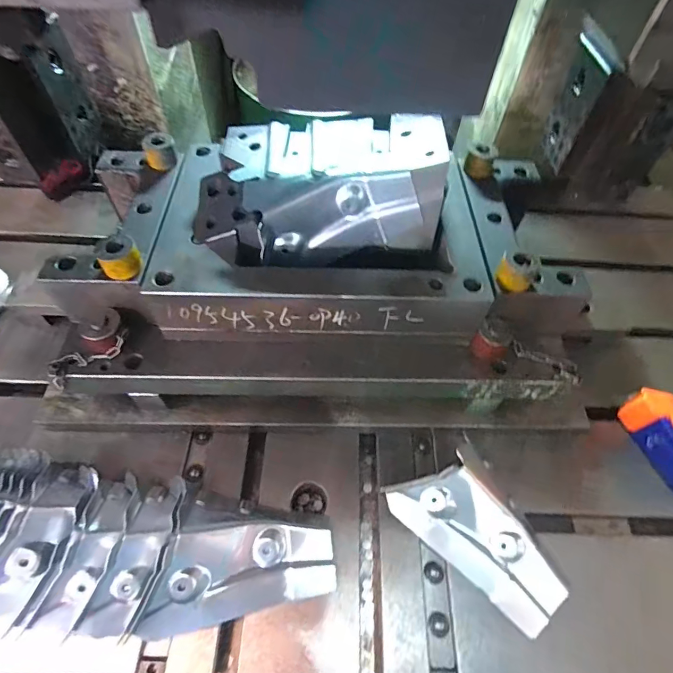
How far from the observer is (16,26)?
0.636 feet

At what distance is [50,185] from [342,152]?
2.197 ft

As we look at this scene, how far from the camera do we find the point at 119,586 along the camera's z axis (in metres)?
0.423

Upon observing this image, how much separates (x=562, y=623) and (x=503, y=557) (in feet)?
0.258

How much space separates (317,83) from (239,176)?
172 mm

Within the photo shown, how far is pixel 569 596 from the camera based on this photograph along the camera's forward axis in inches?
17.77

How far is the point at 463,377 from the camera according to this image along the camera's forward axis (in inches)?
19.78

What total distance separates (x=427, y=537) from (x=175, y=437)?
348 millimetres

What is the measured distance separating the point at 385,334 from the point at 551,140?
271 millimetres

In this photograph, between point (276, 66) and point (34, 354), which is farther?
point (34, 354)

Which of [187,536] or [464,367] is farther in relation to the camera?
[464,367]

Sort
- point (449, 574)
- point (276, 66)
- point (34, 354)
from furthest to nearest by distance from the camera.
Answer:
point (34, 354) → point (449, 574) → point (276, 66)

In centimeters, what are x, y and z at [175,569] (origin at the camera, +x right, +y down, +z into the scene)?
(-16.6, 23.9, 42.4)

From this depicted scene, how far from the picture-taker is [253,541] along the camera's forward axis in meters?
0.460

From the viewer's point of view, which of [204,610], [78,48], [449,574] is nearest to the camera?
[204,610]

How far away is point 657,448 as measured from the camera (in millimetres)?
549

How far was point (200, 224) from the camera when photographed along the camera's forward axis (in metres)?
0.480

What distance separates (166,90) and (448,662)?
104.8 centimetres

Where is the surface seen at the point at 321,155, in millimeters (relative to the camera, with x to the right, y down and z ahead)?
(-18, -210, 477)

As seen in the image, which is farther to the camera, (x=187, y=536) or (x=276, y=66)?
(x=187, y=536)

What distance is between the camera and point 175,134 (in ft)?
2.973

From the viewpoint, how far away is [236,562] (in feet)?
1.470

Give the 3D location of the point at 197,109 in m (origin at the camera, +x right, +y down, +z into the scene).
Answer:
(-0.337, -0.550, 1.001)
